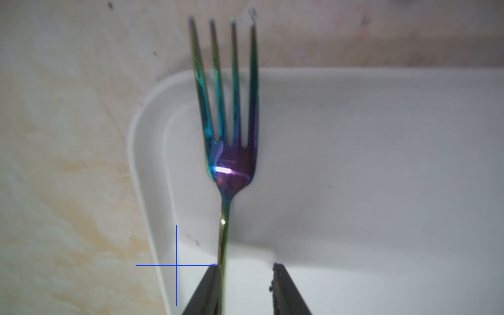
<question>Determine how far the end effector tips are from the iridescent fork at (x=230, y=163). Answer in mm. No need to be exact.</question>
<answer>The gap is 55 millimetres.</answer>
